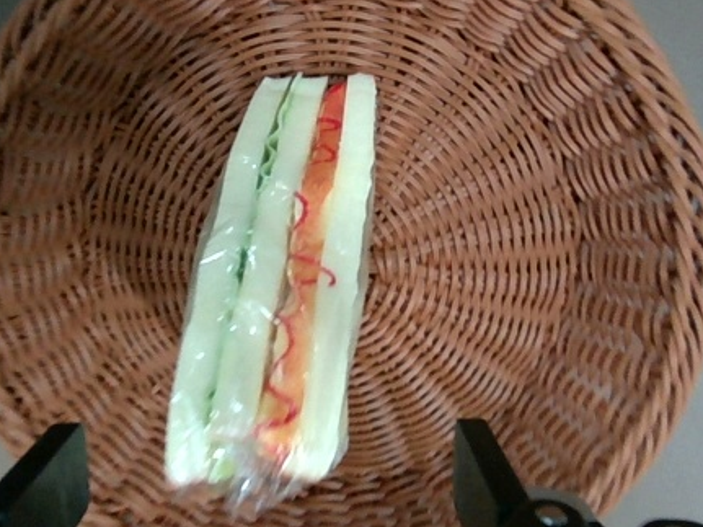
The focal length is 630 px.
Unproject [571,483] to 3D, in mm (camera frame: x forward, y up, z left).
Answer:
(258, -88, -88)

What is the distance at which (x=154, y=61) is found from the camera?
25.6cm

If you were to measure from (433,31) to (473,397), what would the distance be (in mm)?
162

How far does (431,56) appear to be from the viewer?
0.252 meters

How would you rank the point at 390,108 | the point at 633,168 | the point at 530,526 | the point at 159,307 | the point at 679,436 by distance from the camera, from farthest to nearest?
the point at 679,436, the point at 159,307, the point at 390,108, the point at 633,168, the point at 530,526

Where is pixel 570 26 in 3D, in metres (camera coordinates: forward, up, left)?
(0.218, 0.084, -0.077)

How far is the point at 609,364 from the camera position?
0.261 metres

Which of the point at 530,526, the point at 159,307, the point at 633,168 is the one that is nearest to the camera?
the point at 530,526

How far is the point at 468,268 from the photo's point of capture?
273 millimetres

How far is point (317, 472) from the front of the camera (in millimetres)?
179

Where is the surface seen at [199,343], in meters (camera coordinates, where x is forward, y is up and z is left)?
(0.189, -0.023, 0.045)

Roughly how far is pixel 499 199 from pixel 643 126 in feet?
0.208

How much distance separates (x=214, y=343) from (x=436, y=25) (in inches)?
6.07

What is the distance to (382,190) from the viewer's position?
0.265 metres

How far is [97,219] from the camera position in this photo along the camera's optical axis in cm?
27.7

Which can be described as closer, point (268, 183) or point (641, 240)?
point (268, 183)

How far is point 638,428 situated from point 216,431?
0.163 metres

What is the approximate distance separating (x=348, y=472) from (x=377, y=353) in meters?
0.061

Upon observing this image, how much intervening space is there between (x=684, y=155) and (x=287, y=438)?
16.6 centimetres

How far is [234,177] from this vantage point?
0.707ft

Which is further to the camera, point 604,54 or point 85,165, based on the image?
point 85,165

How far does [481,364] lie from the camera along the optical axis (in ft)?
0.938

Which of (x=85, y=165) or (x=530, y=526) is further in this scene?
(x=85, y=165)
